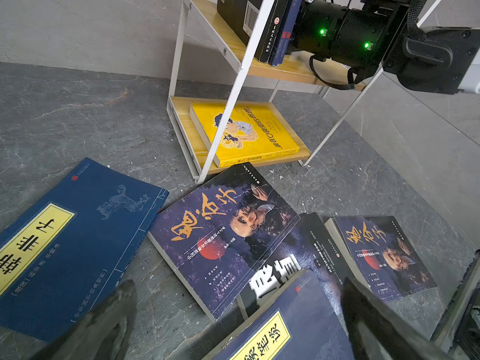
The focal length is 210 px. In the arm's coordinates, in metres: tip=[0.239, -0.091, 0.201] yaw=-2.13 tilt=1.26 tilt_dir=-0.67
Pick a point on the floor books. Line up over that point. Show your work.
Floor books: pixel (264, 332)
Going straight down, the gripper lands at: (183, 351)
Error right in the picture ≈ 0.085 m
Error up in the picture ≈ 0.015 m
Picture right, in the arm's axes = (cos(yaw), sin(yaw)) = (cos(-2.13), sin(-2.13)) = (-0.531, -0.848)
Picture up, in the arm's axes = (-sin(yaw), cos(yaw)) = (0.848, -0.531)
Move = error right · picture right + error up · picture up = 0.085 · (-0.531, -0.848) + 0.015 · (0.848, -0.531) = (-0.032, -0.080) m
Target = tip + move = (0.239, -0.091) + (-0.032, -0.080) = (0.207, -0.171) m
Distance to move = √((-0.032)² + (-0.080)²) = 0.086 m
Lined up before moving (within 0.02 m)? 0.086 ≥ 0.02, so no
